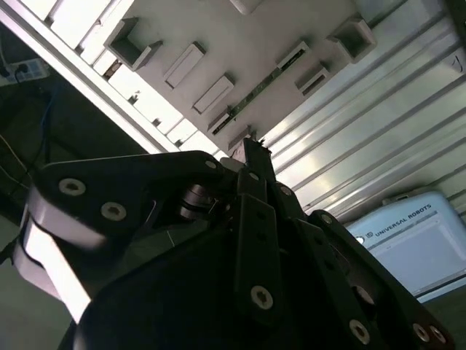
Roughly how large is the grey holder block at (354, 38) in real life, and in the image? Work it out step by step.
True size ≈ 3.3 cm
Endpoints: (340, 51), (368, 27)
Apparent size = √((368 - 340)² + (51 - 27)²) = 37 px
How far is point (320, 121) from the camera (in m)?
0.365
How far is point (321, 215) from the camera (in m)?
0.122
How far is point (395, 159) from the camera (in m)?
0.387
